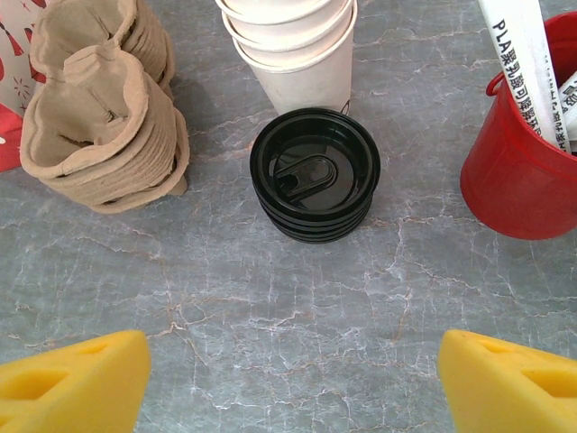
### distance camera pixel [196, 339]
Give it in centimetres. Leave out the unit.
29.0

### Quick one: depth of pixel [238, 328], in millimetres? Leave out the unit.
285

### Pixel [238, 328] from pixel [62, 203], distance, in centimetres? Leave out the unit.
24.3

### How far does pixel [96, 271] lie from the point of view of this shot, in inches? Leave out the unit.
13.1

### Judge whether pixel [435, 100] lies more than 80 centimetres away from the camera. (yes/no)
No

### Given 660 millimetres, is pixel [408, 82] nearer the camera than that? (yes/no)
Yes

